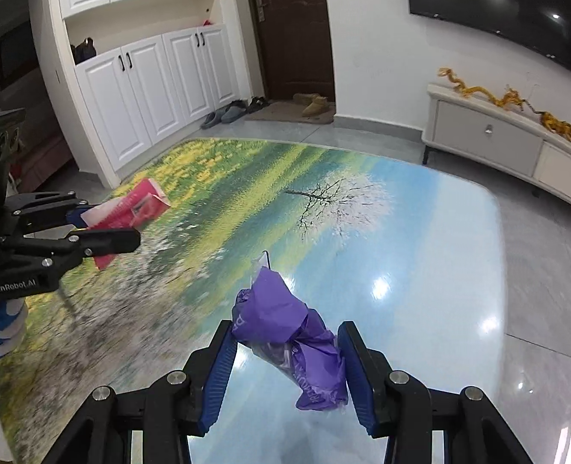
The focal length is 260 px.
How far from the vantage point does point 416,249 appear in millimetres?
222

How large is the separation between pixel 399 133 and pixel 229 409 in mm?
1714

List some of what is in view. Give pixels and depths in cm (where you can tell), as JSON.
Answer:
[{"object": "crumpled purple wrapper", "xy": [279, 314], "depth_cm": 9.8}, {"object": "dark door", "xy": [291, 28]}, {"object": "tree", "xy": [342, 204], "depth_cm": 28.3}]

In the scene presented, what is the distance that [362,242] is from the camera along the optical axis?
238 millimetres

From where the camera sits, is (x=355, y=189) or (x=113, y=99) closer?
(x=355, y=189)

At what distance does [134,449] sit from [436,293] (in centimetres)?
26.5

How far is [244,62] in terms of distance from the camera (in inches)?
81.21

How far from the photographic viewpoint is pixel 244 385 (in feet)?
0.507

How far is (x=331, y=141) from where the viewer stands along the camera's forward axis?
153.0cm

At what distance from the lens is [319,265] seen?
0.224m

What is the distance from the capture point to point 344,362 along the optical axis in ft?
0.314

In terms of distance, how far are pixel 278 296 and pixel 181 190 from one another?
0.310 m

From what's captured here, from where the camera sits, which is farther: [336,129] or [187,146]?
[336,129]

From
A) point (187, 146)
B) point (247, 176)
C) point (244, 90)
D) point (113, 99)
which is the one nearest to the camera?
point (247, 176)

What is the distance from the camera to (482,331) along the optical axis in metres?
0.151

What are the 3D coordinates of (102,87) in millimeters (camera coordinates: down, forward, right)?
(-973, 1200, -1164)

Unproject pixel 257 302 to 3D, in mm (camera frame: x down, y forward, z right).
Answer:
(28, 100, -11)

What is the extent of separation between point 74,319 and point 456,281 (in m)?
0.387
